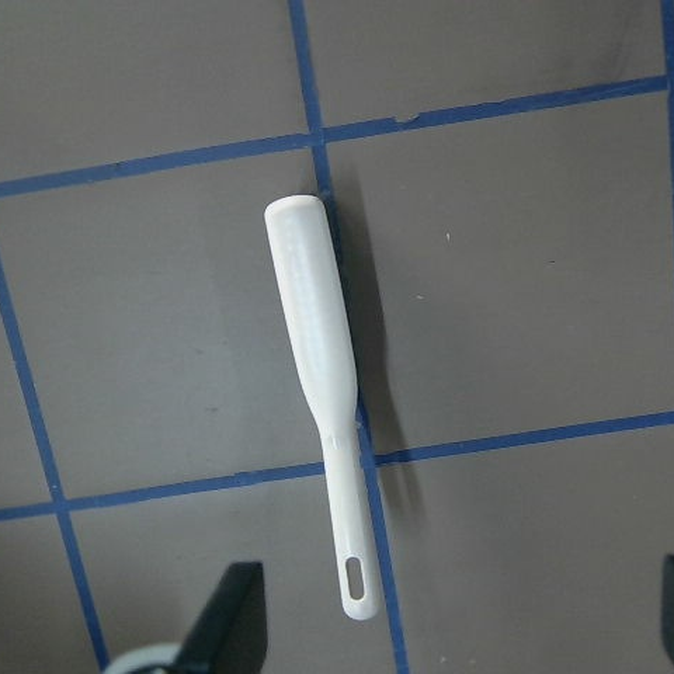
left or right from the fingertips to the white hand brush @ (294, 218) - Left.
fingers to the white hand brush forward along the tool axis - 25.2 centimeters.
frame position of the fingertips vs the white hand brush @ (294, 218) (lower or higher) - Lower.
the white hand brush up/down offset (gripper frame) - Up 10.9 centimeters.
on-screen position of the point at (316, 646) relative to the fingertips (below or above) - Below.
